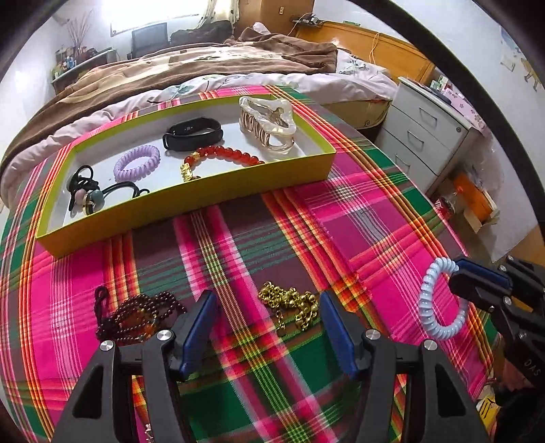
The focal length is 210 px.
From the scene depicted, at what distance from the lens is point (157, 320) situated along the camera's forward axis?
0.326 ft

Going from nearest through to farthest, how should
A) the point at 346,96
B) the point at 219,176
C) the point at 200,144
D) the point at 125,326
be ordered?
the point at 125,326
the point at 219,176
the point at 200,144
the point at 346,96

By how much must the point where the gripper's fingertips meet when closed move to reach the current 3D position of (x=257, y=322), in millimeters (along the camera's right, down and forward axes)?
(-7, 16, -11)

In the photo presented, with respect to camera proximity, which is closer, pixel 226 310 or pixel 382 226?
pixel 226 310

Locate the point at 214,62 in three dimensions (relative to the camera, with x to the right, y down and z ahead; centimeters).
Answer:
(-25.1, -79.1, 66.7)

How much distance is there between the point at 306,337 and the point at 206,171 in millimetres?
160

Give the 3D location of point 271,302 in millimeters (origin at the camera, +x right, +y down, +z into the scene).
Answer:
(1, 39, 125)

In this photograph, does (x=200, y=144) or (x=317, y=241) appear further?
(x=200, y=144)

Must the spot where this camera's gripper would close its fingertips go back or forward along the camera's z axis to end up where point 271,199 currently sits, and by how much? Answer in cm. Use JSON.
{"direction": "forward", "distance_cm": 4.2}

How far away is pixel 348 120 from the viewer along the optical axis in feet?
2.575

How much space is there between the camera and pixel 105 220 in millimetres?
119

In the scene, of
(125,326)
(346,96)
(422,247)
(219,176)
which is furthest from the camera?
(346,96)

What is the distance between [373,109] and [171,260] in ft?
3.417

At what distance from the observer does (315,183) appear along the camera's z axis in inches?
7.52

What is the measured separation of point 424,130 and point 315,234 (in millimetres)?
936

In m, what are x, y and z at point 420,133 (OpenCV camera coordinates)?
(0.671, -0.468, 0.671)

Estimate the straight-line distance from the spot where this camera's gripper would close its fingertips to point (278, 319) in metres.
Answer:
0.018

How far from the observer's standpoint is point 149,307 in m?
0.106

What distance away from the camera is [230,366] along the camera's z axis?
4.07 inches

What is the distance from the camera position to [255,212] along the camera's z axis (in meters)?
0.164

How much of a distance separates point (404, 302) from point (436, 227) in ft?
0.381

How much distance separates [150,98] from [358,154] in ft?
1.870

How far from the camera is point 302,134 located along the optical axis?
0.203 m

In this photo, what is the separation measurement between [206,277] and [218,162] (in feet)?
0.376

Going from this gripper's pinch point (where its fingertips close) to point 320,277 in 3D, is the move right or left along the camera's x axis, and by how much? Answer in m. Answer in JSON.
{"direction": "right", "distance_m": 0.035}

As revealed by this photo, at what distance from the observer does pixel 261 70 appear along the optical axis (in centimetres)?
61.0

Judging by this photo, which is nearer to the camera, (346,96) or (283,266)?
(283,266)
